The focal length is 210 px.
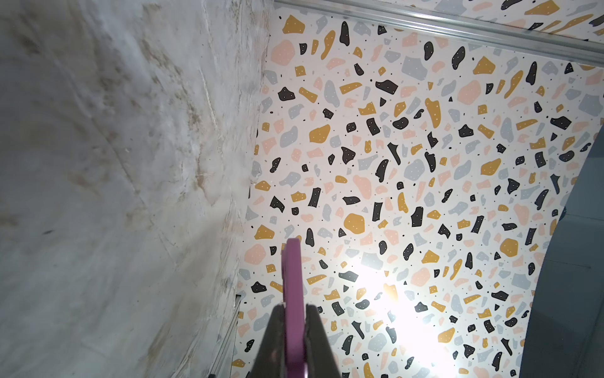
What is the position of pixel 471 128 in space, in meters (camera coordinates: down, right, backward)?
(-0.180, 0.477, -0.583)

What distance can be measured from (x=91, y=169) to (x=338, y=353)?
738mm

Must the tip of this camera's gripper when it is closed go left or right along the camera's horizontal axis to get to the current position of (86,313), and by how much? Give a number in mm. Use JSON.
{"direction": "left", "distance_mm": 111}

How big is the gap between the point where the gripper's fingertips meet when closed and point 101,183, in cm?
11.8

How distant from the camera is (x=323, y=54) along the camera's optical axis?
0.53 metres

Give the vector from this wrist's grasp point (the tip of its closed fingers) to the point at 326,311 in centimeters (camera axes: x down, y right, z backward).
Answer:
(26.1, 8.5, -53.5)

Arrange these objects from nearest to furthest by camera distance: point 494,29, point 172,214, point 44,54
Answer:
1. point 44,54
2. point 172,214
3. point 494,29

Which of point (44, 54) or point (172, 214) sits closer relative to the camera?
point (44, 54)

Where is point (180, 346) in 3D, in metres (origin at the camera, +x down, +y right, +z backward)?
(0.157, -0.133, -0.240)

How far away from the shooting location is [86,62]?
0.09 metres

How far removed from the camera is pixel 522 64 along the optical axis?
21.67 inches

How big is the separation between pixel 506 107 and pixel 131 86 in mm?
819

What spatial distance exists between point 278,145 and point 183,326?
0.42 metres

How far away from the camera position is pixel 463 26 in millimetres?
508

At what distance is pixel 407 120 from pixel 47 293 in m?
0.67

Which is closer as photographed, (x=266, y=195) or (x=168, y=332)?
(x=168, y=332)

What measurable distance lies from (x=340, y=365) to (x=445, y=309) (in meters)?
0.36

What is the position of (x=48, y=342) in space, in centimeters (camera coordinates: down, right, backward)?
(6.0, -11.2, -9.5)

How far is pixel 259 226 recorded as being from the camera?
0.58 meters

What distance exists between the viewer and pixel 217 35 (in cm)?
21.6

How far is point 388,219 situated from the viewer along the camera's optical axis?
612 millimetres

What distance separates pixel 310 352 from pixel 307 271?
56.3cm

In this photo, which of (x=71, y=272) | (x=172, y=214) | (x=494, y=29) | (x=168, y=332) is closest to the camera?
(x=71, y=272)

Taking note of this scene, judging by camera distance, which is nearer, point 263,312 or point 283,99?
point 283,99

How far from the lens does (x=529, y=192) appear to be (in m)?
0.63

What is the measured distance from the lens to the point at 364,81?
1.792 ft

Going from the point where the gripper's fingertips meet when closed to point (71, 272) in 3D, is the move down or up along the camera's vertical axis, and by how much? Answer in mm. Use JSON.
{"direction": "up", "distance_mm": 18}
